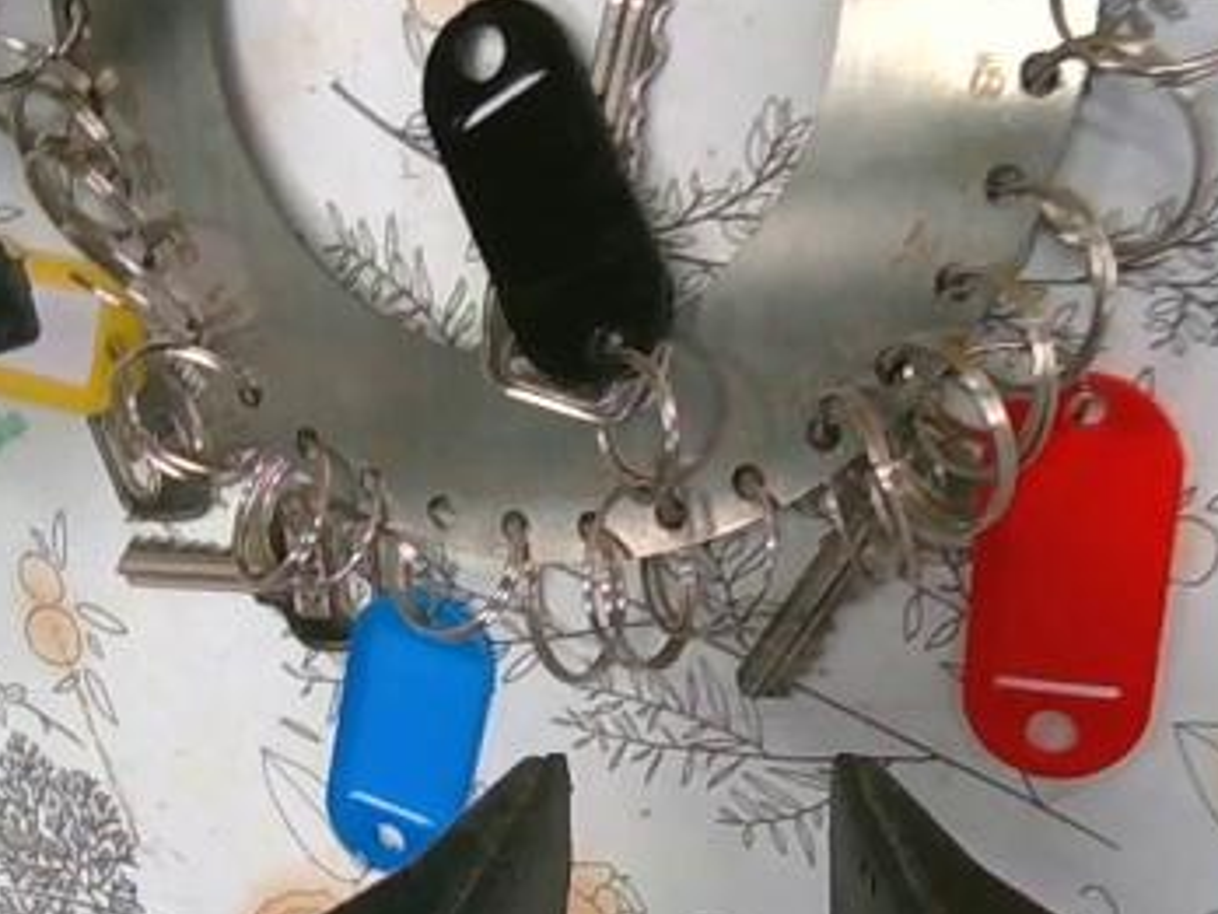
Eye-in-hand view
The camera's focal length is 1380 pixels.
Compute the real length of the red tag at <1076, 572>. -> 4.8 cm, roughly.
Can you estimate how far the red tag at <1076, 572> is from the blue tag at <414, 695>? -> Roughly 9.7 cm in a straight line.
Across, is the red tag at <1076, 572> bigger than 5 cm? Reply YES or NO. -> NO.
